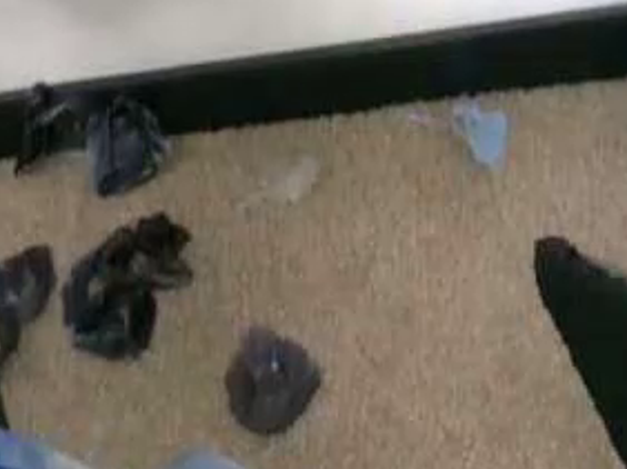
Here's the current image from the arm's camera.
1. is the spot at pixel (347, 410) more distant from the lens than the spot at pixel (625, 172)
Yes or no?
no
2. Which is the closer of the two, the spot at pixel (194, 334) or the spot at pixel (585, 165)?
spot at pixel (194, 334)
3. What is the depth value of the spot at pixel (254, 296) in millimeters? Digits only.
524
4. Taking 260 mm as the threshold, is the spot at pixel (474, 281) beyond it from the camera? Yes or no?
yes
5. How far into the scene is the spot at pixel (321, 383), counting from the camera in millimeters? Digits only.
486
